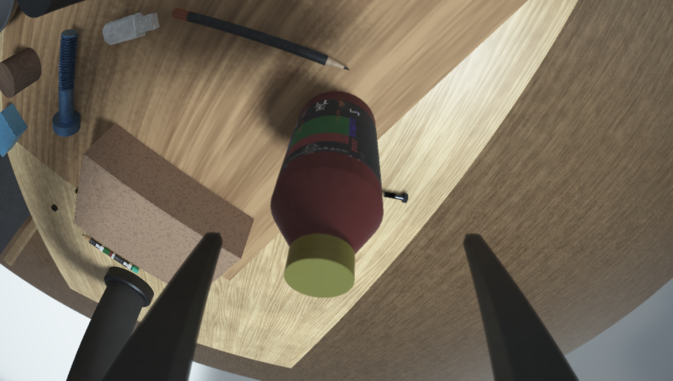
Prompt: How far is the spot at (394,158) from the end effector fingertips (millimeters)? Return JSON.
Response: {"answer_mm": 164}

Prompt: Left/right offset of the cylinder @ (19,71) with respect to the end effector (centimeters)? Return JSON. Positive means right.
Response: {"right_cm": -29.3}

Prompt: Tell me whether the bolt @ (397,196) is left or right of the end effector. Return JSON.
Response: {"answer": "right"}

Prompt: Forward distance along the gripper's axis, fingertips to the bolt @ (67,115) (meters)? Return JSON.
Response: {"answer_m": 0.133}

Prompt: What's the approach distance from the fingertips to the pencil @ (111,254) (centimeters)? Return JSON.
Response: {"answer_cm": 14.9}

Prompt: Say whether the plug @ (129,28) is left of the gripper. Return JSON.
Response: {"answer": true}

